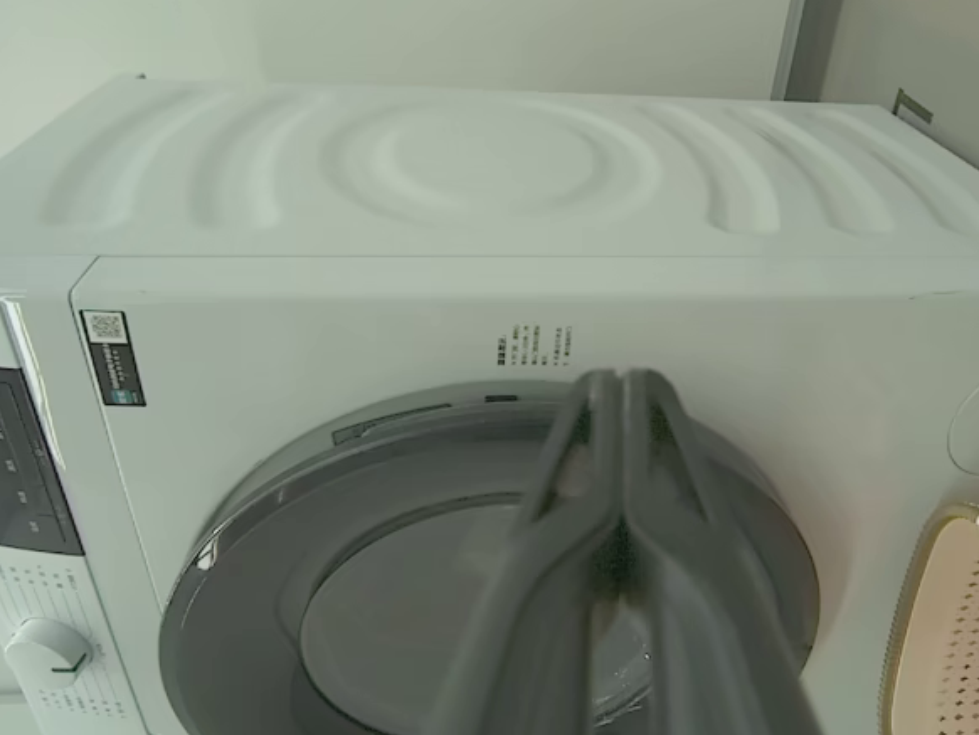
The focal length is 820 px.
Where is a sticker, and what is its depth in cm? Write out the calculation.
Position in the image: (116, 374)
Endpoints: (101, 311), (125, 405)
Apparent span = sqrt((125 - 101)^2 + (405 - 311)^2) = 97 px
Real span ≈ 5.9 cm
Distance from the camera = focal length * real span / apparent span = 820 * 5.9 / 97 = 49.9 cm
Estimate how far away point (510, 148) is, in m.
0.68
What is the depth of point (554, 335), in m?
0.48
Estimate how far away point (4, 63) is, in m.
1.00
